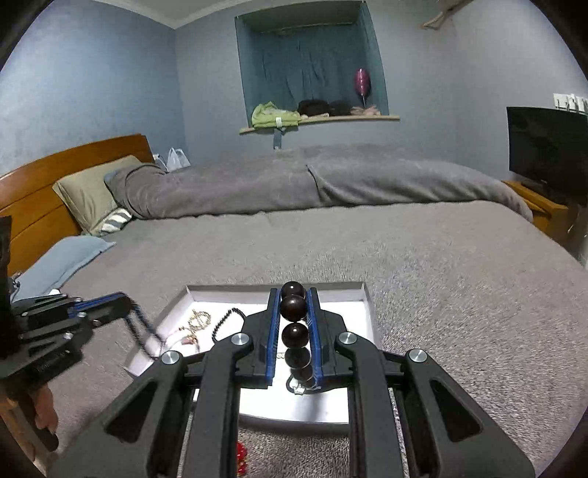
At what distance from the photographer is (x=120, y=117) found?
123.7 cm

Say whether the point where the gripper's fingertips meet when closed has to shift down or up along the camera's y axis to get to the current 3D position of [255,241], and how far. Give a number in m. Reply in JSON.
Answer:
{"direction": "up", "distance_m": 0.036}

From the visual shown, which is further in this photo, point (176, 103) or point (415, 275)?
point (176, 103)

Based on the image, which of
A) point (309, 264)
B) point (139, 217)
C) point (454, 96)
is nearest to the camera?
point (309, 264)

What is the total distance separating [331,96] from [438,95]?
128.5cm

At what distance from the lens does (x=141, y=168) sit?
1.06 metres

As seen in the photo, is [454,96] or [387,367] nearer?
[387,367]

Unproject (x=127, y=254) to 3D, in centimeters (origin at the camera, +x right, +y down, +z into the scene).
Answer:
(-53.9, 4.2, 60.5)

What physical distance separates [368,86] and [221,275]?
2.71 m

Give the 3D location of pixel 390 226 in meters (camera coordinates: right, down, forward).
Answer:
(0.237, -0.036, 0.503)

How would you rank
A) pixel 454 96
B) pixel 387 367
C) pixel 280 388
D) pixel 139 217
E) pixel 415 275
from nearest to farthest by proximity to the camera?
pixel 387 367, pixel 280 388, pixel 415 275, pixel 139 217, pixel 454 96

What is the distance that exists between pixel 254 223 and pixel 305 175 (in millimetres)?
234

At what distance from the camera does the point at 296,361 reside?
118 millimetres

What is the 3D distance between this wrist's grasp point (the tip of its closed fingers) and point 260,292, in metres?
0.21

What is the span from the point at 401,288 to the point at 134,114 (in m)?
2.20

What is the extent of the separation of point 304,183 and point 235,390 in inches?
27.30

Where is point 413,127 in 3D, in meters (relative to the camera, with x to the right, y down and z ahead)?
(1.231, -1.145, 1.824)

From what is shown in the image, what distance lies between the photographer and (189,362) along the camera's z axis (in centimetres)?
6.9

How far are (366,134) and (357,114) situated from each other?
32.0 cm

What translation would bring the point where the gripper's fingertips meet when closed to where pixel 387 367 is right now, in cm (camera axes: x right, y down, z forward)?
(3.3, 0.8, -6.4)

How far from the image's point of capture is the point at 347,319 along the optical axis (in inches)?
10.77

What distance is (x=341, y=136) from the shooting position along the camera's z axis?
2023mm

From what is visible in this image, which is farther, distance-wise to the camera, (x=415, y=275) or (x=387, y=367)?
(x=415, y=275)

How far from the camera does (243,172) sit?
0.97 m

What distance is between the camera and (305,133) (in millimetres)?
2062

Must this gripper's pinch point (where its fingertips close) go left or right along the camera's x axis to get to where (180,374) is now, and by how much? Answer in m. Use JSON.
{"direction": "left", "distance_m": 0.038}

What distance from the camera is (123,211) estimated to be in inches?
36.22
